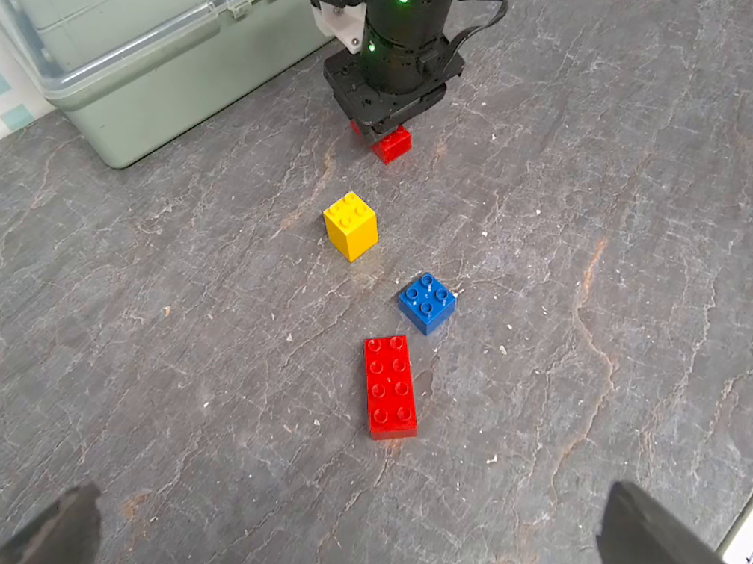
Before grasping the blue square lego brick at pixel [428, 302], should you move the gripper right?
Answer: yes
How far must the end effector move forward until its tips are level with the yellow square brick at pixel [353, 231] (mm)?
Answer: about 304mm
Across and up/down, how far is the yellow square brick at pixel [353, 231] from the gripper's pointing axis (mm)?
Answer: right 6mm; down 95mm
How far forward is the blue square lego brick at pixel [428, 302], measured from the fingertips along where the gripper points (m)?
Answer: about 0.256m
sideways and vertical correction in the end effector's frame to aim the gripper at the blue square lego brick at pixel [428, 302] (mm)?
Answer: right 62mm; down 127mm
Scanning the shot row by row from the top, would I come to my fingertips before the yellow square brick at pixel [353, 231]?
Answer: no
